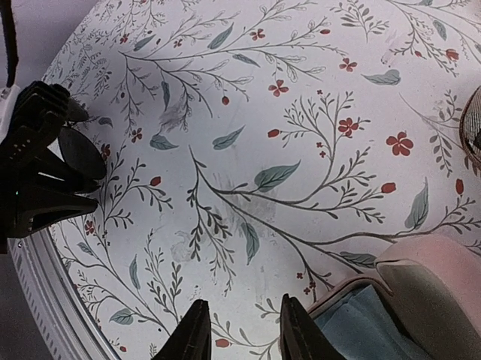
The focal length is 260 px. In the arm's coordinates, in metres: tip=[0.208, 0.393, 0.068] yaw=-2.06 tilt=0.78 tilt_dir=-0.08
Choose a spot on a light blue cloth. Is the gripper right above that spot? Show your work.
Light blue cloth: pixel (358, 326)
Where the gripper would land: (280, 286)
Offset right in the image ≈ 0.047 m
Offset up in the image ≈ -0.024 m
Image right, in the arm's axes = (cos(yaw), sin(yaw)) = (cos(-2.06), sin(-2.06)) = (-0.470, -0.883)
Image up, in the arm's axes = (-sin(yaw), cos(yaw)) = (0.883, -0.470)
Move = offset right × image right + offset up × image up = 0.047 × (-0.470, -0.883) + (-0.024) × (0.883, -0.470) = (-0.043, -0.030) m
Target = tip + move = (0.208, 0.393) + (-0.043, -0.030) = (0.165, 0.363) m
Length of the move = √((-0.043)² + (-0.030)²) = 0.052 m
Lined up (within 0.02 m)? 0.052 ≥ 0.02, so no
